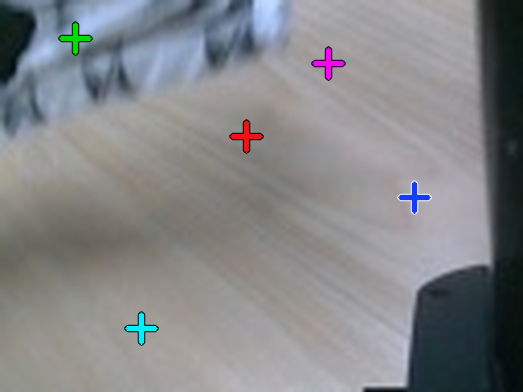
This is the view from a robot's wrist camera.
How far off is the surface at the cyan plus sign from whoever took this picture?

around 0.278m

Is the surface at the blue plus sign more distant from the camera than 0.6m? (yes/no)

no

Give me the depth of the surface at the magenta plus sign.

around 0.340m

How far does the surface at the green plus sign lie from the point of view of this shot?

around 0.260m

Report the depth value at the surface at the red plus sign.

around 0.326m

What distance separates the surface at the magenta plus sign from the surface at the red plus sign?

around 0.044m

